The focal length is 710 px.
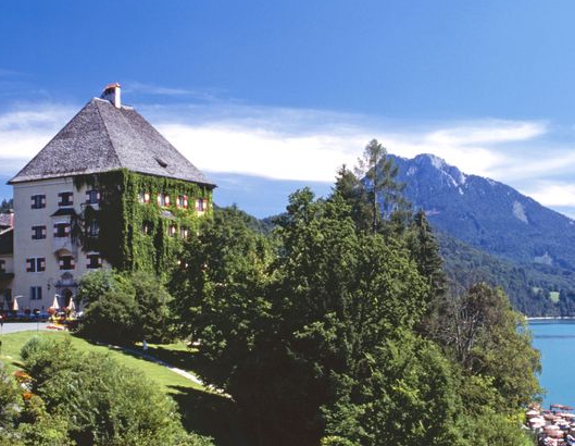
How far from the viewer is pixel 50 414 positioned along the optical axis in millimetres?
21377

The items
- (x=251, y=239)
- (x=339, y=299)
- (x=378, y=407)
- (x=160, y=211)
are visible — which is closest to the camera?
(x=378, y=407)

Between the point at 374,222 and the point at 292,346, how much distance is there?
24.0 meters

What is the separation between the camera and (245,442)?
1350 inches

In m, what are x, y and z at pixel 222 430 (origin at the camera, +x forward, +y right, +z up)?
(33.63, -3.10, -9.86)

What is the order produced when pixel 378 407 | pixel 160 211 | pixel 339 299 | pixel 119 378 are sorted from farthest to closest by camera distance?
pixel 160 211
pixel 339 299
pixel 378 407
pixel 119 378

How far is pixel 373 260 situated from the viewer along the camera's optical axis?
119ft

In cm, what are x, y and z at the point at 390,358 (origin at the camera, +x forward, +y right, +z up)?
(3147, 458, -603)

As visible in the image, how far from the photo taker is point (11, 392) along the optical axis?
894 inches

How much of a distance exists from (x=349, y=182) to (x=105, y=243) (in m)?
20.7

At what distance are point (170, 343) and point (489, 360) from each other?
23.0 metres

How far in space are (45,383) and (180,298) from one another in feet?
76.8

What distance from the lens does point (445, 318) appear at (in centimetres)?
5414

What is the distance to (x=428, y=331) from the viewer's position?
173 feet

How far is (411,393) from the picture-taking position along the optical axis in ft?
89.7

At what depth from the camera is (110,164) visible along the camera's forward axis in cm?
5919

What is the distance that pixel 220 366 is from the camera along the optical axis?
36445mm

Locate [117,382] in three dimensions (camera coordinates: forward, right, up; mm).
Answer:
(22789, -5466, -5142)

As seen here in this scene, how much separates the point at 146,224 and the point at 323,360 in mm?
29837

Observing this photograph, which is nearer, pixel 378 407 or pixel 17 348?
pixel 378 407

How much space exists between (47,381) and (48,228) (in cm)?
3872

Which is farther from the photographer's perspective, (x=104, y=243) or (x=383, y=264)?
(x=104, y=243)
